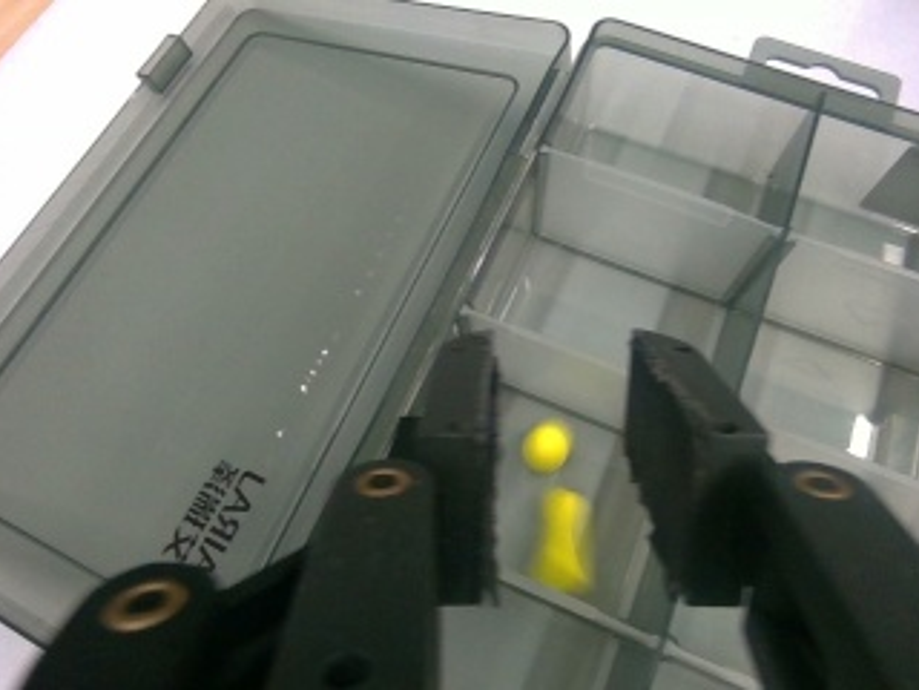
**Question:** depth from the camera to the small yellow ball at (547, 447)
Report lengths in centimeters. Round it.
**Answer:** 15

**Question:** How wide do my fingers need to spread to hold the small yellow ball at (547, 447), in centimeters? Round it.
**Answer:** 1

